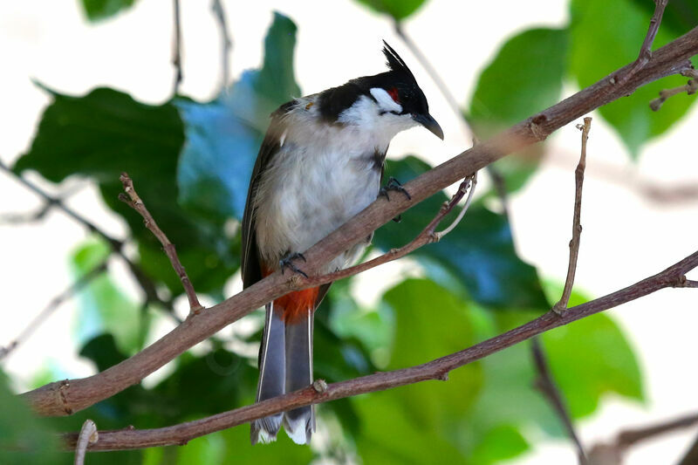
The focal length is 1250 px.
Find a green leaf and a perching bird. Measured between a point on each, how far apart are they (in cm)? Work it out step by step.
Green leaf: pixel (150, 167), depth ≈ 63.5 cm
Perching bird: pixel (311, 206), depth ≈ 66.2 cm
Difference across the image ≈ 8.3 cm
Depth difference = 66.2 − 63.5 = 2.7 cm
Straight-line distance = √(difference across the image² + depth difference²) = √(8.3² + 2.7²) = 8.7 cm
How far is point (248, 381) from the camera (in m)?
0.64
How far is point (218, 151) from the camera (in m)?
0.60
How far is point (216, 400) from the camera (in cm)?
61.7
